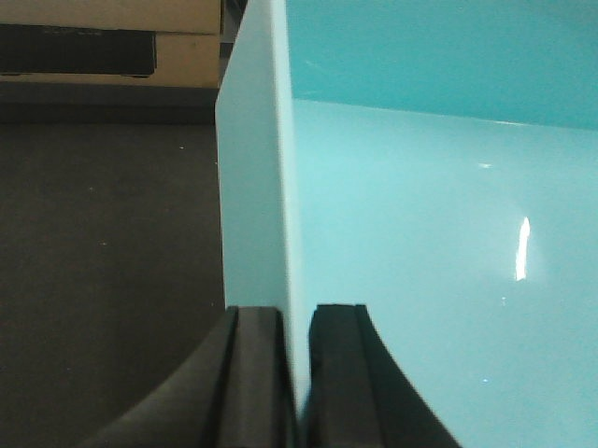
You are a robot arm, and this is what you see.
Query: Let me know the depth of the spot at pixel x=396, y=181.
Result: ~0.236m
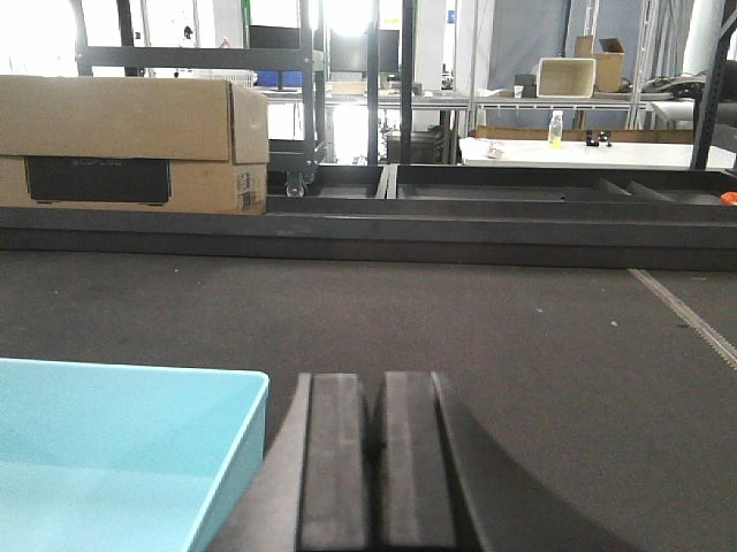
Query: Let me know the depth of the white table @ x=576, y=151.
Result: ~2.325m
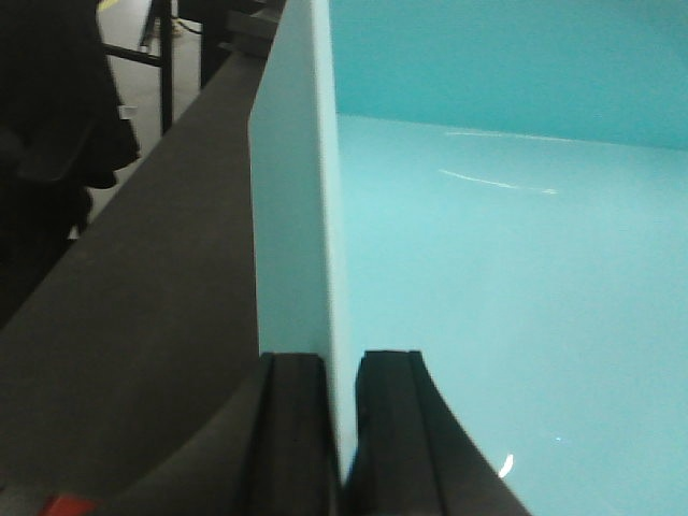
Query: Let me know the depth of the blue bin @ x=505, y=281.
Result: ~0.243m
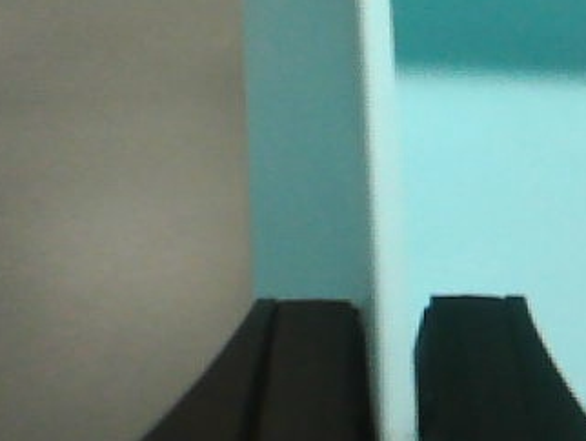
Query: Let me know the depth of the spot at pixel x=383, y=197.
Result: ~0.114m
